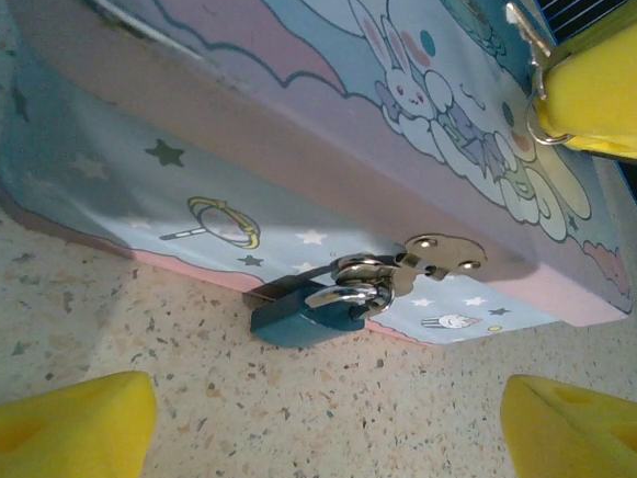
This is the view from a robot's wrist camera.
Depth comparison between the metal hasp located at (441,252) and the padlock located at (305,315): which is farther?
That's the padlock.
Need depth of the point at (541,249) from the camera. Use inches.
4.0 inches from the camera.
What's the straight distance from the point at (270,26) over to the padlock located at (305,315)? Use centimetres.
Straight line: 7.2 centimetres.
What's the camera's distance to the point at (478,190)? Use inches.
3.6 inches or so.
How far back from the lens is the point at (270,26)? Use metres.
The camera is 0.064 metres from the point at (270,26).
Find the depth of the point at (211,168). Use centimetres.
Roughly 7.9 centimetres.
